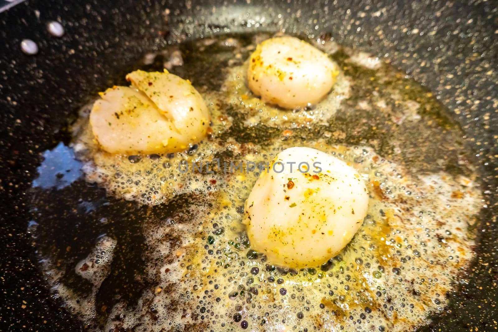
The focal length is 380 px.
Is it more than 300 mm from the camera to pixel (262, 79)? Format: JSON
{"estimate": false}
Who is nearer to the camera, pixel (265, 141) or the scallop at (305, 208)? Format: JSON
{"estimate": "scallop at (305, 208)"}
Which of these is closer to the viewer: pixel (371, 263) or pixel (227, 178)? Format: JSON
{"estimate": "pixel (371, 263)"}
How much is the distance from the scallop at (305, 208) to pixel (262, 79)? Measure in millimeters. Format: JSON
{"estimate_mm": 64}
